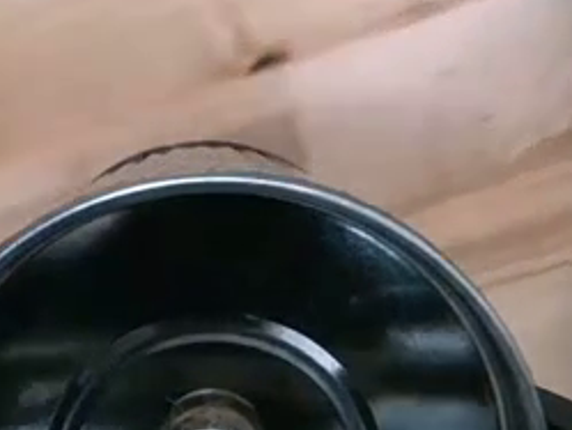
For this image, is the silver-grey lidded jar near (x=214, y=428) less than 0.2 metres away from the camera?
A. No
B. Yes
B.
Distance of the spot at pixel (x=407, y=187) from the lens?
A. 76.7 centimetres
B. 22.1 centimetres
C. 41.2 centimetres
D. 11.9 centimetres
B.
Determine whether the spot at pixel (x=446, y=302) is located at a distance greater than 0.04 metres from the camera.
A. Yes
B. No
A.
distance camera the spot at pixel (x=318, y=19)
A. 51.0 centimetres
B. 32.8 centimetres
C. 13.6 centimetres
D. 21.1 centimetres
D.
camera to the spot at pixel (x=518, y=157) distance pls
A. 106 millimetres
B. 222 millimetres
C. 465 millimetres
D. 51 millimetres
B.
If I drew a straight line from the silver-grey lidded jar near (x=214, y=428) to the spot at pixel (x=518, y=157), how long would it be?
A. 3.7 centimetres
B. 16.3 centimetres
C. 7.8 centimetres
B.
